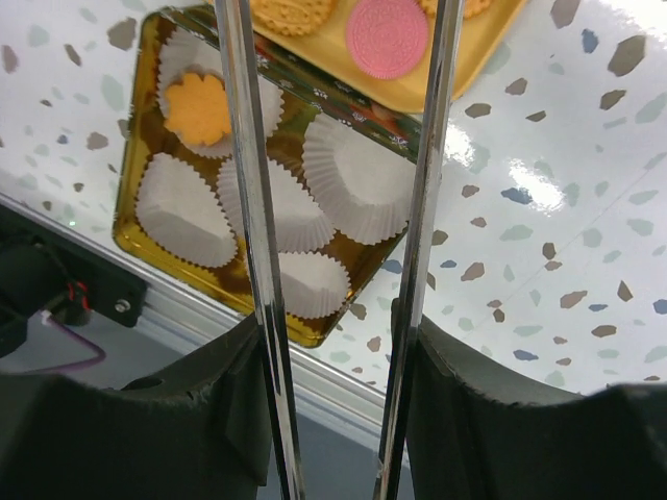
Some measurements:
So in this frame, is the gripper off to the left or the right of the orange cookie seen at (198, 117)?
right
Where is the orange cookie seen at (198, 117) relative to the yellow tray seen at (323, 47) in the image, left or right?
left
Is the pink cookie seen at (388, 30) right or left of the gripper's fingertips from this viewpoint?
right
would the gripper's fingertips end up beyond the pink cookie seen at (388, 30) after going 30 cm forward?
yep
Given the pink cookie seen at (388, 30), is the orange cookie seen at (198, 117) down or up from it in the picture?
down
